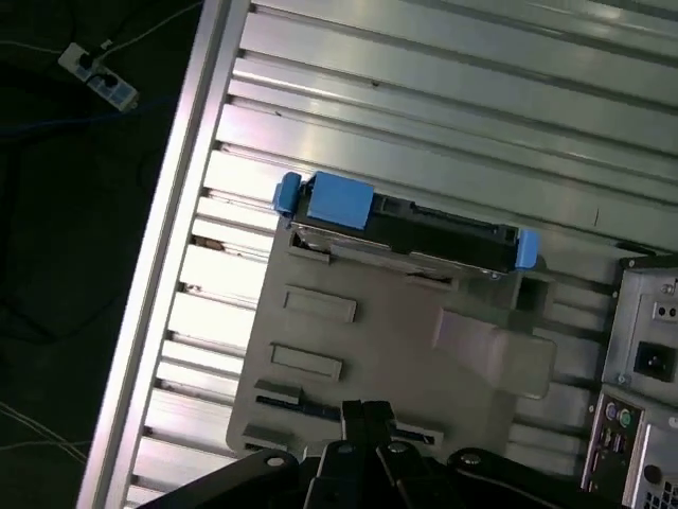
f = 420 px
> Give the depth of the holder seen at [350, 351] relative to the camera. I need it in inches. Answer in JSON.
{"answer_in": 12.9}
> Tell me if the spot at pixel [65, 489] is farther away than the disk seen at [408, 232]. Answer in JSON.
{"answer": true}
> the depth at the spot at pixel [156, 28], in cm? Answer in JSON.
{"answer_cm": 118.6}
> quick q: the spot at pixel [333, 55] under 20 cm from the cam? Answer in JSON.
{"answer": false}
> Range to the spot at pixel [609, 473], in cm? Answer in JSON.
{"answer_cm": 30.2}
